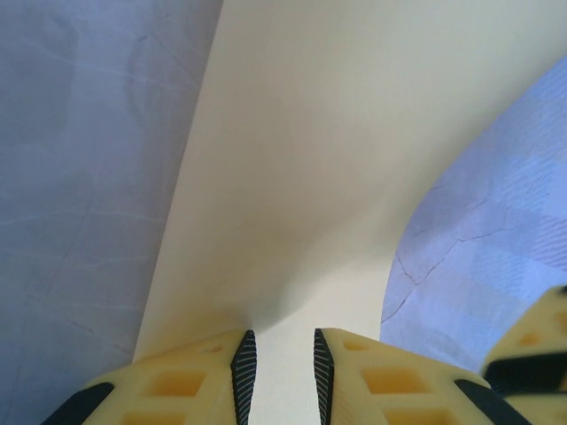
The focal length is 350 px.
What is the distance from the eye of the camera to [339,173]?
9.7 cm

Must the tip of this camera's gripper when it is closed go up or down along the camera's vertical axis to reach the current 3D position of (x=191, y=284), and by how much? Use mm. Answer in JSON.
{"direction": "up", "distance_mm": 19}

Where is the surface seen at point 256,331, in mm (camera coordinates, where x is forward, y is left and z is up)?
(96, 6, -32)

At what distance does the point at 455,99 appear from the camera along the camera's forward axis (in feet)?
0.412

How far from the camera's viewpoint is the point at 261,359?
10.1cm

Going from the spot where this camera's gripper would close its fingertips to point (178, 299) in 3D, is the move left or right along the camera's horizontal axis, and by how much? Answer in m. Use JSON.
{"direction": "left", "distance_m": 0.023}

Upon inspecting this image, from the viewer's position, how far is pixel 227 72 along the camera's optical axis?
0.068 meters

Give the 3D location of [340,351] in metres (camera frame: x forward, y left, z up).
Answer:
(0.074, -0.013, -0.029)

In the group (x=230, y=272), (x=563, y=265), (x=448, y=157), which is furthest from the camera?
(x=563, y=265)

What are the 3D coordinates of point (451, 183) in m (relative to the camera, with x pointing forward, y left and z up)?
(0.146, -0.073, 0.013)

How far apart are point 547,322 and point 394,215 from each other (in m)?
0.053

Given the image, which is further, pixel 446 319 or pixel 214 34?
pixel 446 319

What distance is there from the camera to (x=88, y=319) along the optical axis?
2.54 inches

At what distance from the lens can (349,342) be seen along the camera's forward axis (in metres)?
0.079

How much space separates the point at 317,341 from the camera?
9.0 centimetres

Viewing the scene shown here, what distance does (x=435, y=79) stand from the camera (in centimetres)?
11.3

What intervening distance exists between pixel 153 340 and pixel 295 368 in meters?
0.054

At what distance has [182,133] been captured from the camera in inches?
2.59

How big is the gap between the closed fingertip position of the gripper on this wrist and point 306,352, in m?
0.025

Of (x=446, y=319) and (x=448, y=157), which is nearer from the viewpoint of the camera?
(x=448, y=157)

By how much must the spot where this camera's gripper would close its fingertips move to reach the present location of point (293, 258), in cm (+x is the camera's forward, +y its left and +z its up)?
(0.3, -0.3, 2.3)

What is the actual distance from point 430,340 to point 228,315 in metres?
0.140

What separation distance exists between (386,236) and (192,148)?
82 mm

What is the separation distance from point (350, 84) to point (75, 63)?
0.063 m

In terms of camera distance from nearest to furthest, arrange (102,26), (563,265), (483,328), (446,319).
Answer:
(102,26)
(446,319)
(483,328)
(563,265)

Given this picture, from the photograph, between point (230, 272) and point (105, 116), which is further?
point (230, 272)
